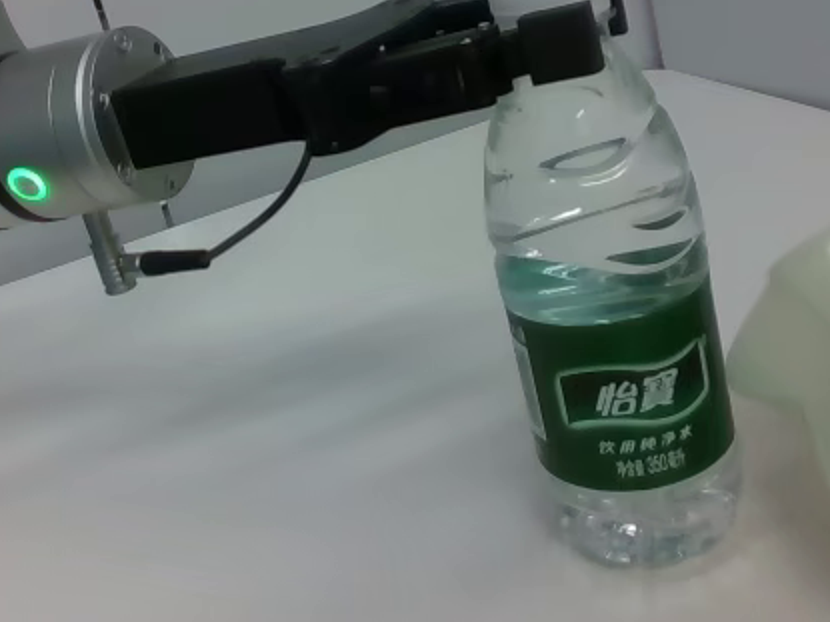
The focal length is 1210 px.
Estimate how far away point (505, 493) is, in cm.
40.1
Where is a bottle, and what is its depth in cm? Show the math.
Position in the image: (597, 233)
Opposite edges: (499, 276), (703, 237)
Apparent size = sqrt((703 - 499)**2 + (276 - 237)**2) = 208 px
Real size ~ 5.6 cm
Distance = focal length * real size / apparent size = 1210 * 5.6 / 208 = 32.6 cm
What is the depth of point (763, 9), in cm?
70.6
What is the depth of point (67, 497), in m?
0.467
